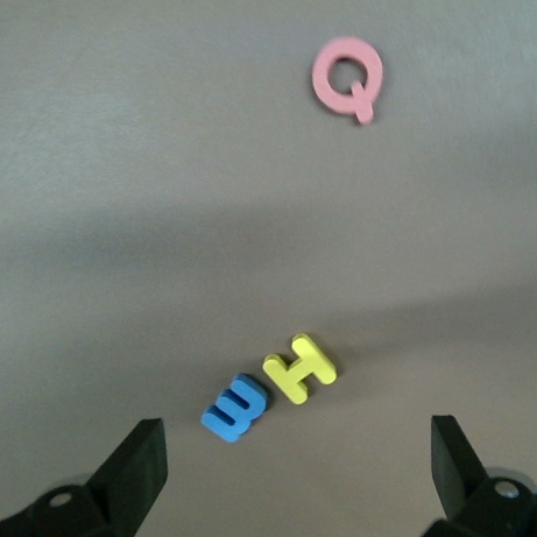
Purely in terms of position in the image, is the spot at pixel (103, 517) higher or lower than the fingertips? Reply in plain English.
In the image, the spot at pixel (103, 517) appears lower than the fingertips.
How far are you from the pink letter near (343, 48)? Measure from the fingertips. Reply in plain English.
The straight-line distance between the gripper tips and the pink letter near (343, 48) is 16.1 cm.
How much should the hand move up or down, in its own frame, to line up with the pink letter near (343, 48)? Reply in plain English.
The gripper's vertical error to the pink letter near (343, 48), expressed in its own frame, is 15.0 cm up.
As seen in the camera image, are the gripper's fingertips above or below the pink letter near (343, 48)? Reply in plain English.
The gripper's fingertips appear below the pink letter near (343, 48) in the camera image.
